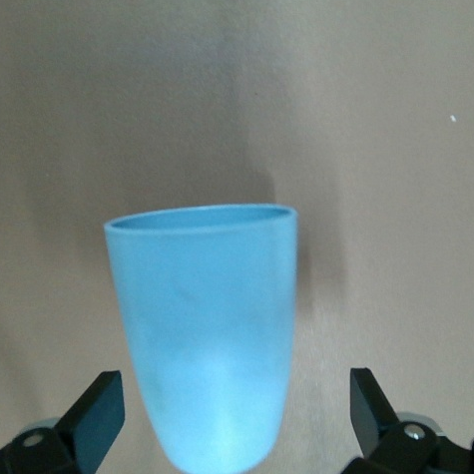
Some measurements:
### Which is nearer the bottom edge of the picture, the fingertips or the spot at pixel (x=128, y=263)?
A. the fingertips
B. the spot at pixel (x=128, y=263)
A. the fingertips

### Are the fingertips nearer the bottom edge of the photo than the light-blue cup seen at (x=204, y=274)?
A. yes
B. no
A. yes

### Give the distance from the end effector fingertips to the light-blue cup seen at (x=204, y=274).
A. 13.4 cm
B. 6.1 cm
B. 6.1 cm

